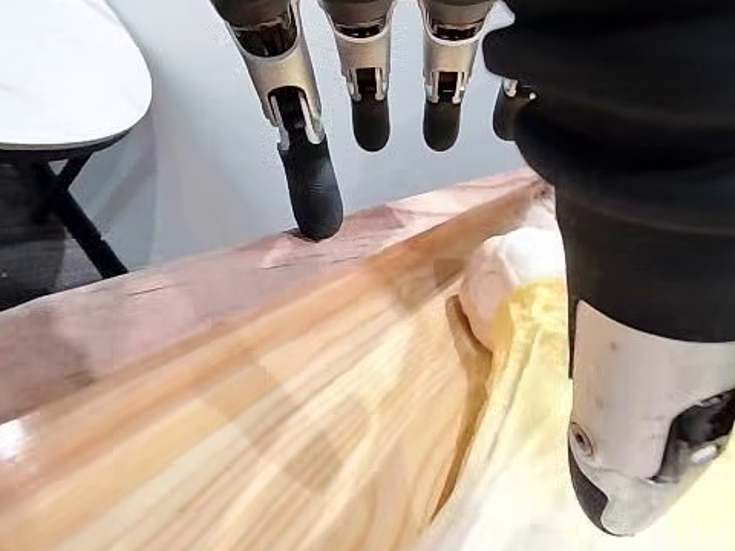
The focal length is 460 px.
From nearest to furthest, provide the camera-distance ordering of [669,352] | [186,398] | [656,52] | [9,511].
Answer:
[656,52] → [669,352] → [9,511] → [186,398]

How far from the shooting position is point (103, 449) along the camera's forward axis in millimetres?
110

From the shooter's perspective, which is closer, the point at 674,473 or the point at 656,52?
the point at 656,52

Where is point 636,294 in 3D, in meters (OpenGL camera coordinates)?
(0.039, -0.003, -0.063)

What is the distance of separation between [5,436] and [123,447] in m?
0.021

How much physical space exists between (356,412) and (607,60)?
130mm

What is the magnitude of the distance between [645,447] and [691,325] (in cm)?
2.7

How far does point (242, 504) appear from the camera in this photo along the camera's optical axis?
12.4cm

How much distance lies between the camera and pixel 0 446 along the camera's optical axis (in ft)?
0.325

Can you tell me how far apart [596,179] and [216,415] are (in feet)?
0.366

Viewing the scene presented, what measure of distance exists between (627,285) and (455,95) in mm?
122

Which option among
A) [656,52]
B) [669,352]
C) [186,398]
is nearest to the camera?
[656,52]

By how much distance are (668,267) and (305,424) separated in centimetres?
11.2

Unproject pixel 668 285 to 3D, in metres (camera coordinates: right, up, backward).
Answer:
(0.041, -0.001, -0.060)

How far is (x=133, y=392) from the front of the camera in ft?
0.377

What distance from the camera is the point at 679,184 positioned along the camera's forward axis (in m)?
0.049

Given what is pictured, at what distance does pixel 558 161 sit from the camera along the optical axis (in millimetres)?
58

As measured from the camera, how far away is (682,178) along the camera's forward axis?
0.049 m

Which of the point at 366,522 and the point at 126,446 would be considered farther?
the point at 366,522

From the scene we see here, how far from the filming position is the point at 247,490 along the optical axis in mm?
127

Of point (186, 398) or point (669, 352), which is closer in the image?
point (669, 352)

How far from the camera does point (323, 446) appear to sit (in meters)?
0.144

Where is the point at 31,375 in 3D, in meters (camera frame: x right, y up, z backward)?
(-0.071, -0.021, -0.108)
